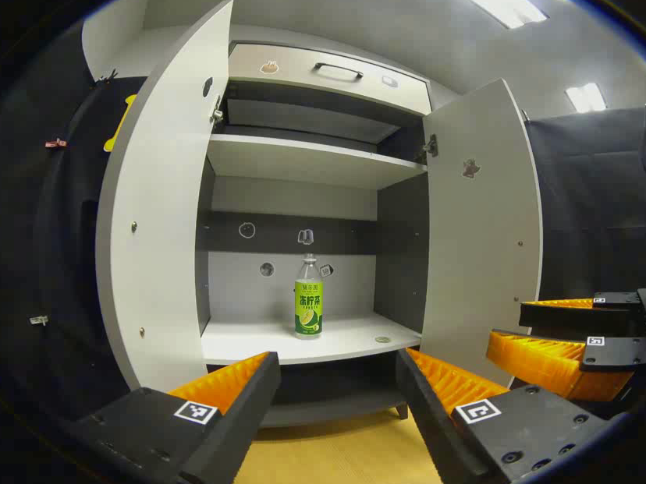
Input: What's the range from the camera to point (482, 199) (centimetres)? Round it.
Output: 37cm
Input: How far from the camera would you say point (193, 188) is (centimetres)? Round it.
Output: 34cm
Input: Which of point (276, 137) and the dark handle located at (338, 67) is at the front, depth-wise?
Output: the dark handle located at (338, 67)
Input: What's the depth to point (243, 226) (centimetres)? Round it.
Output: 65cm
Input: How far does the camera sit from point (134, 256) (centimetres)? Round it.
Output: 17cm
